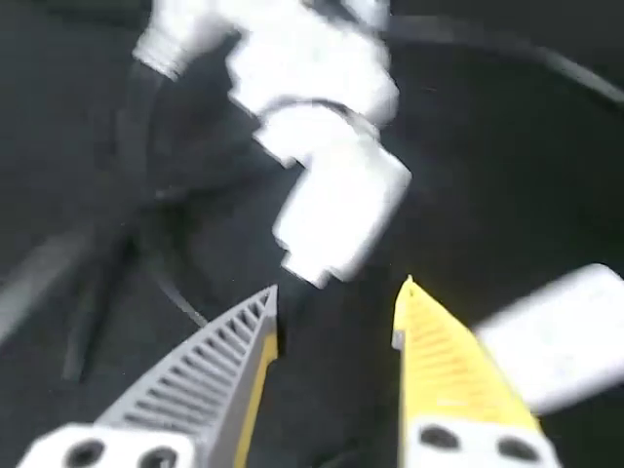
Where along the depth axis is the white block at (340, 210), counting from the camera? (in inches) roughly 6.4 inches
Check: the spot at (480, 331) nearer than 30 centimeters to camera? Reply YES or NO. YES
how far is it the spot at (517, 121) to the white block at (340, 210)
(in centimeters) roughly 9.0 centimeters
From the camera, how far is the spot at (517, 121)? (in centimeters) roughly 18.9 centimeters
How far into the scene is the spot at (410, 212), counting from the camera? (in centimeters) roughly 18.1 centimeters
